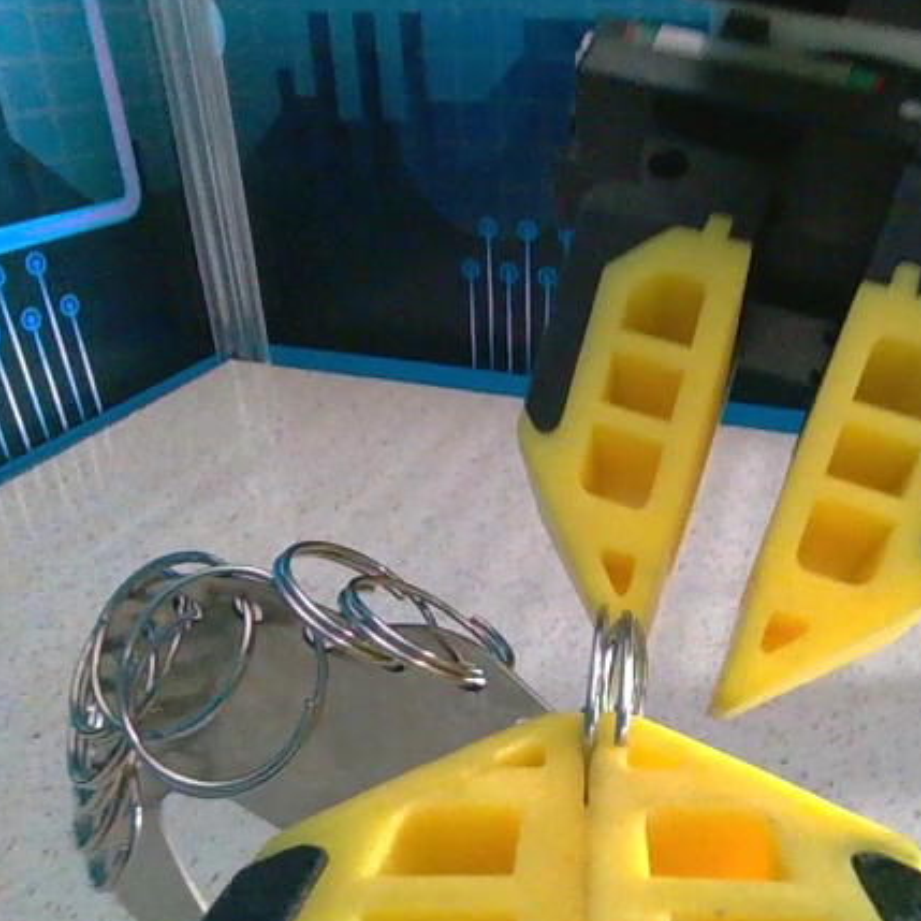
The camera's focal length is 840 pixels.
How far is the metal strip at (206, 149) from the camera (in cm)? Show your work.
Actual span ≈ 4.9 cm
Opposite edges: (179, 154), (234, 144)
Apparent span = sqrt((234 - 179)^2 + (154 - 144)^2) = 56 px
Distance from the camera = focal length * actual span / apparent span = 840 * 4.9 / 56 = 73.5 cm
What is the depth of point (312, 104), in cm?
73.3
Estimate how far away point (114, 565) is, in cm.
50.0
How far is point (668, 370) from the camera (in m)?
0.117
